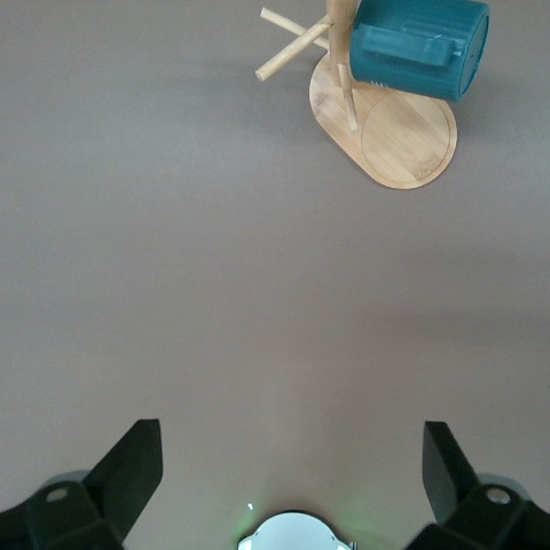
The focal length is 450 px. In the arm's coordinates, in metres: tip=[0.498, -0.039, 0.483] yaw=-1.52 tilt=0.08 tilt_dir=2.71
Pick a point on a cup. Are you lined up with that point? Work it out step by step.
Cup: at (418, 47)
Where the gripper would land: (325, 268)
Gap right in the picture ≈ 0.083 m
Gap up in the picture ≈ 0.205 m
Picture right, in the arm's axes = (cos(yaw), sin(yaw)) = (cos(-1.52), sin(-1.52)) = (0.051, -0.999)
Picture up, in the arm's axes = (-sin(yaw), cos(yaw)) = (0.999, 0.051)
Move = gap right * picture right + gap up * picture up = 0.083 * (0.051, -0.999) + 0.205 * (0.999, 0.051) = (0.209, -0.072) m
Target = tip + move = (0.498, -0.039) + (0.209, -0.072) = (0.707, -0.111) m
Distance to move = sqrt(0.209^2 + (-0.072)^2) = 0.221 m
Lined up (within 0.02 m)? 0.221 >= 0.02, so no
